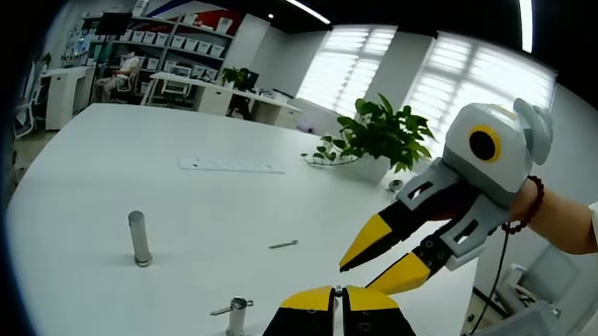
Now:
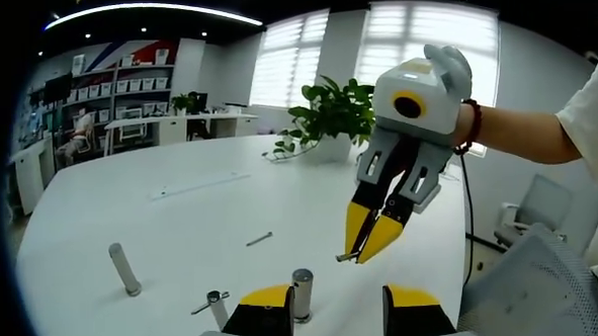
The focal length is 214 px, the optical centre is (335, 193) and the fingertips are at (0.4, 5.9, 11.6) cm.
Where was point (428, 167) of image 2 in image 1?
[479, 222]
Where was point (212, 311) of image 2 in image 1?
[230, 318]
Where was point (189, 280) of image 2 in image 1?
[205, 269]
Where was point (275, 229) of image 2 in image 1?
[301, 238]
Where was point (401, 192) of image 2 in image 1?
[442, 237]
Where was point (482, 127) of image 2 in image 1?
[539, 210]
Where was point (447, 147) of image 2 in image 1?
[505, 208]
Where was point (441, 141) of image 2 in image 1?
[500, 199]
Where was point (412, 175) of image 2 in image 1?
[460, 224]
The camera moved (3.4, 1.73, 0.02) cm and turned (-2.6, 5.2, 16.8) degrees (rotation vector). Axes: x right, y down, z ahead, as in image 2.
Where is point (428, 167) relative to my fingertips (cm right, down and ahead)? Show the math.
In image 1: (479, 222)
Lens distortion: too large to triangulate
Depth by eye ≈ 17.2 cm
Right of the camera ≈ 8.0 cm
Down from the camera ≈ -2.2 cm
Offset = (right, down, depth) − fingertips = (8.0, -2.2, 17.2) − (0.4, 5.9, 11.6) = (7.6, -8.1, 5.6) cm
Between the fingers? no
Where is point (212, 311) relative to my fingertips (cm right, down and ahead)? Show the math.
In image 1: (230, 318)
Lens distortion: too large to triangulate
Depth by eye ≈ 13.4 cm
Right of the camera ≈ -10.0 cm
Down from the camera ≈ 9.6 cm
Offset = (right, down, depth) − fingertips = (-10.0, 9.6, 13.4) − (0.4, 5.9, 11.6) = (-10.4, 3.7, 1.8) cm
Between the fingers? no
